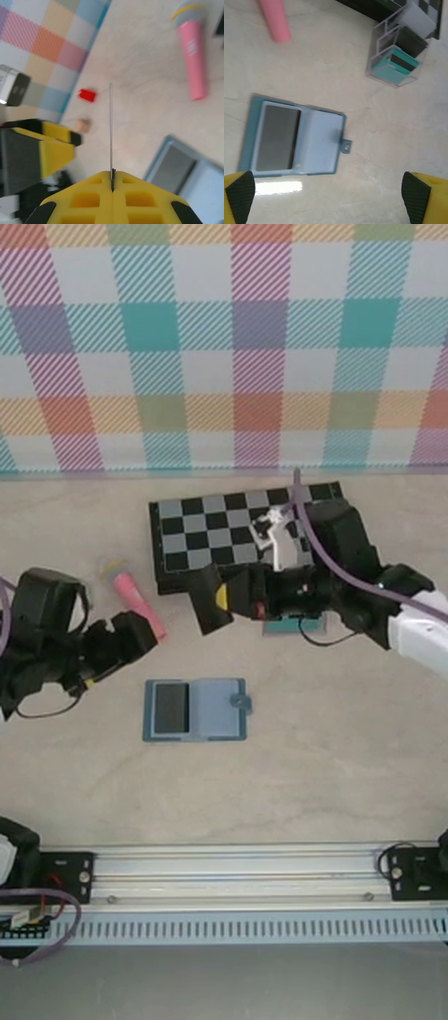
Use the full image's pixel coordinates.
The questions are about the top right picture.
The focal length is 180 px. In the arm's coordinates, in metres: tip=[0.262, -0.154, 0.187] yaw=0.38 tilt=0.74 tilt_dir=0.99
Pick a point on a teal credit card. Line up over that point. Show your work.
Teal credit card: at (394, 64)
Where the gripper would land: (246, 135)
Offset right in the picture ≈ 0.248 m
Offset up in the picture ≈ 0.110 m
Picture right, in the arm's axes = (cos(yaw), sin(yaw)) = (cos(0.38), sin(0.38)) = (0.929, 0.371)
Picture up, in the arm's axes = (-sin(yaw), cos(yaw)) = (-0.371, 0.929)
Move = offset right × picture right + offset up × picture up = 0.248 × (0.929, 0.371) + 0.110 × (-0.371, 0.929) = (0.190, 0.194) m
Goal = tip + move = (0.262, -0.154) + (0.190, 0.194) = (0.452, 0.040) m
Distance to move = √(0.190² + 0.194²) = 0.272 m
Lined up to begin with (within 0.02 m)? 0.272 ≥ 0.02, so no
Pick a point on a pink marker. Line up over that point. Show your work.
Pink marker: at (274, 21)
Where the gripper would land: (246, 135)
Offset right in the picture ≈ 0.032 m
Offset up in the picture ≈ 0.139 m
Picture right, in the arm's axes = (cos(yaw), sin(yaw)) = (cos(0.38), sin(0.38)) = (0.929, 0.371)
Picture up, in the arm's axes = (-sin(yaw), cos(yaw)) = (-0.371, 0.929)
Move = offset right × picture right + offset up × picture up = 0.032 × (0.929, 0.371) + 0.139 × (-0.371, 0.929) = (-0.022, 0.141) m
Goal = tip + move = (0.262, -0.154) + (-0.022, 0.141) = (0.240, -0.013) m
Distance to move = √((-0.022)² + 0.141²) = 0.143 m
Lined up to begin with (within 0.02 m)? 0.143 ≥ 0.02, so no
